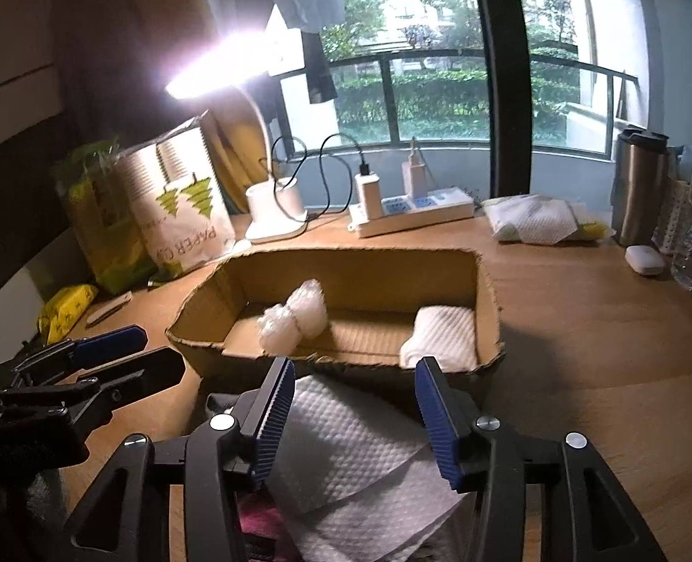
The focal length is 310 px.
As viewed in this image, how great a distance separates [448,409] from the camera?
0.079 meters

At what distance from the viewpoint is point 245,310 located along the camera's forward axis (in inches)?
13.56

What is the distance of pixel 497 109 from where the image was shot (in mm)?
440

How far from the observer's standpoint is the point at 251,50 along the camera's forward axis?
0.282 m

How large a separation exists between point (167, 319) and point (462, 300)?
36.3cm

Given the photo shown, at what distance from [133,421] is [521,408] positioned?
354 mm

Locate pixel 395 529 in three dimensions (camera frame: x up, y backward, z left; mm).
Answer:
(-127, -118, -24)

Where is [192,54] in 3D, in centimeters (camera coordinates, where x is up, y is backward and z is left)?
(37.9, -36.4, 26.0)

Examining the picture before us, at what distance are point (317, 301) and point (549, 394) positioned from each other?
216mm

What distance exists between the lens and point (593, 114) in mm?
1312

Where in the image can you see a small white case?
(644, 258)

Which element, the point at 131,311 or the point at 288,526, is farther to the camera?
the point at 131,311

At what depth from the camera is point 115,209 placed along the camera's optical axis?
0.385 m

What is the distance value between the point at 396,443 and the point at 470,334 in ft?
0.402

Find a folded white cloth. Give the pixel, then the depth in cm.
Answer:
(442,339), 21.7 cm

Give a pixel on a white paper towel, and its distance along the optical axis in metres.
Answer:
(354,461), 0.145 metres

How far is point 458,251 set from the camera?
258 millimetres

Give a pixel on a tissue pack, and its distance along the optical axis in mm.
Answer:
[534,221], 352 mm

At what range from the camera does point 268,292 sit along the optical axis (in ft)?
1.115

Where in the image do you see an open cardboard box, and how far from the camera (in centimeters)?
(484, 276), 22.9 centimeters

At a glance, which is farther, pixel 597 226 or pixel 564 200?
pixel 564 200

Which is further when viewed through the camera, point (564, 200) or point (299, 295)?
point (564, 200)

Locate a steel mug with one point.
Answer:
(642, 186)
